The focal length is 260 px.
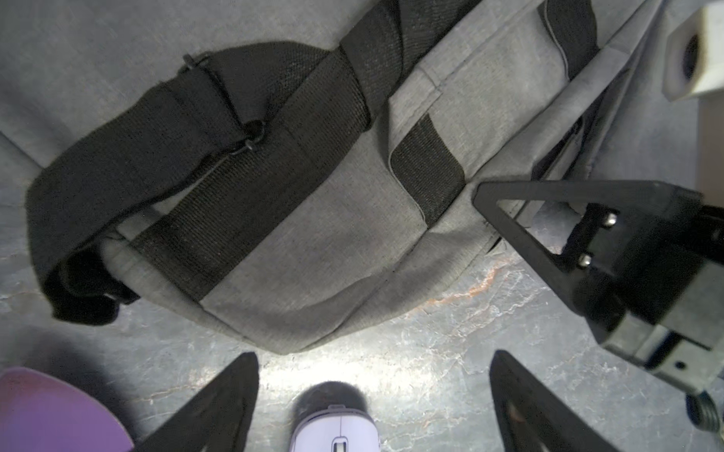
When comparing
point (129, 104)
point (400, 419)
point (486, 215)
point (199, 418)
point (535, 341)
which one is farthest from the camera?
point (535, 341)

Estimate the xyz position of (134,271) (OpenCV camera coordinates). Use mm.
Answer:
(-107, 20, 123)

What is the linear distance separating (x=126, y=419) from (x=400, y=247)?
0.19 metres

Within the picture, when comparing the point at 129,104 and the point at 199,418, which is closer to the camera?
the point at 199,418

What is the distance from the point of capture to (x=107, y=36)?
108mm

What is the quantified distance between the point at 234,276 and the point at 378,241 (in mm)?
82

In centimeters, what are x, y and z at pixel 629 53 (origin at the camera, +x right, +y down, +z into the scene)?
(20.7, -12.5, 19.4)

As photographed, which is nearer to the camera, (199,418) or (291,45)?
(199,418)

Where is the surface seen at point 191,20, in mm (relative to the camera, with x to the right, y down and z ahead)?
(-77, -87, 115)

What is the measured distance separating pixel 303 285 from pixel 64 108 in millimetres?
127

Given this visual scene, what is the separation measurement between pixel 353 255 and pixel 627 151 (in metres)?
0.24

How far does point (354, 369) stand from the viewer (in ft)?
0.63

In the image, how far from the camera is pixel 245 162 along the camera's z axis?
0.13 meters

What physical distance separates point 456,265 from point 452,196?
0.04 meters

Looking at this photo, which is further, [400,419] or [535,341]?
[535,341]

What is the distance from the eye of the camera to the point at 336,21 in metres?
0.13

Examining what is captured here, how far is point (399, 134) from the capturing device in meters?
0.14

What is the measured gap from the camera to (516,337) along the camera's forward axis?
0.753 ft

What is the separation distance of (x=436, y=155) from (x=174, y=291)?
0.519 ft

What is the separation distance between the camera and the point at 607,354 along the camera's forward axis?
25.9cm

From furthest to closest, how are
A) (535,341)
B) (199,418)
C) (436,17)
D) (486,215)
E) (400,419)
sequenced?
1. (535,341)
2. (400,419)
3. (486,215)
4. (436,17)
5. (199,418)

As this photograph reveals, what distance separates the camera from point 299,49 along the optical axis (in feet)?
0.41

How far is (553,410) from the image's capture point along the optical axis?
0.07 meters
